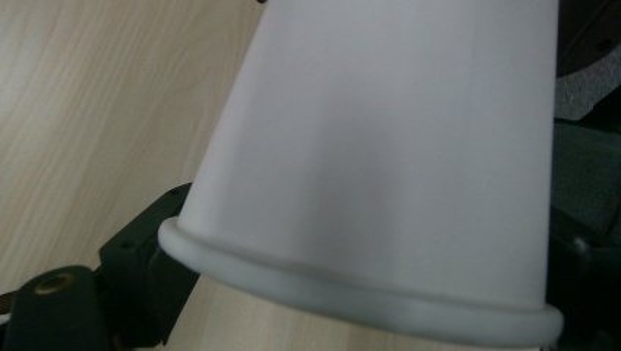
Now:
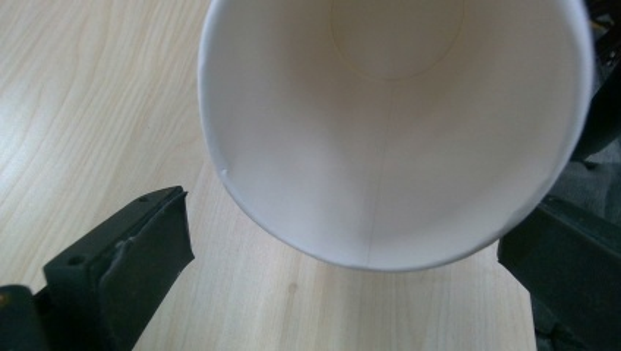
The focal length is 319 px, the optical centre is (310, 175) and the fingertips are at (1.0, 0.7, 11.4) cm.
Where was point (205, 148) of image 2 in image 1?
[206, 97]
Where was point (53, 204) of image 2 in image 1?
[45, 148]
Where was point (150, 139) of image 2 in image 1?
[146, 83]
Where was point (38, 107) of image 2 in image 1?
[25, 38]
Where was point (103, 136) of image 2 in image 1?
[95, 76]
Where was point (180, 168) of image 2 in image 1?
[178, 117]
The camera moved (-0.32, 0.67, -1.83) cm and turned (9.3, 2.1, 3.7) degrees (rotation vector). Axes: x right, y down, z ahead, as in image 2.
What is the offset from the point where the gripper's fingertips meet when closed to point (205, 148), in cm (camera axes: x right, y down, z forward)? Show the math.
Same point in image 1: (206, 97)
Lens distortion: small
With the camera's turn undone = (206, 97) rotated by (-9.3, -2.1, -3.7) degrees = (192, 157)
Parallax in x = 192 - 205 = -13 px
Pixels from centre = 192 - 310 = -118 px
Depth = (focal length · move right - pixels from centre · move ahead) / parallax = (319 · (-0.32) - (-118) · (-1.83)) / (-13) = (-102.08 - 215.94) / (-13) = -318.02 / (-13) = 24.5 cm
Right of the camera = (x - centre x) · depth / focal length = (205 - 310) · 24.5 / 319 = -8.1 cm
Down from the camera = (y - centre y) · depth / focal length = (148 - 175) · 24.5 / 319 = -2.1 cm
From the fingertips = (right, down, depth) - fingertips = (-8.1, -2.1, 24.5) - (1.0, 0.7, 11.4) = (-9.1, -2.8, 13.1) cm
Between the fingers? no
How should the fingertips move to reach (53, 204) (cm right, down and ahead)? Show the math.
Same point in image 1: (45, 148)
Lens distortion: small
With the camera's turn undone = (45, 148) rotated by (-9.3, -2.1, -3.7) degrees = (24, 218)
Parallax in x = 24 - 53 = -29 px
Pixels from centre = 24 - 310 = -286 px
Depth = (focal length · move right - pixels from centre · move ahead) / parallax = (319 · (-0.32) - (-286) · (-1.83)) / (-29) = (-102.08 - 523.38) / (-29) = -625.46 / (-29) = 21.6 cm
Right of the camera ≈ -17.6 cm
Down from the camera ≈ 1.9 cm
From the fingertips = (right, down, depth) - fingertips = (-17.6, 1.9, 21.6) - (1.0, 0.7, 11.4) = (-18.6, 1.2, 10.2) cm
Between the fingers? no
